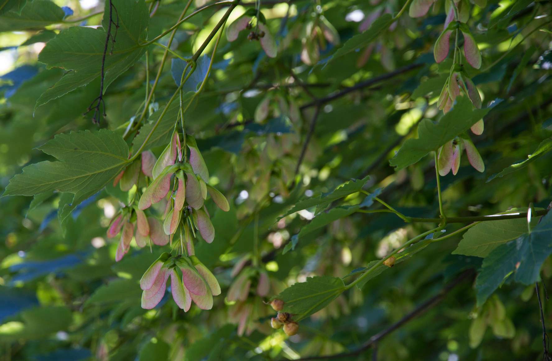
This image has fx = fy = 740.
- Estimate the actual length of the cluster of hanging samaras near (173, 224).
- The span of the cluster of hanging samaras near (173, 224) along its longest direction is 108 millimeters.
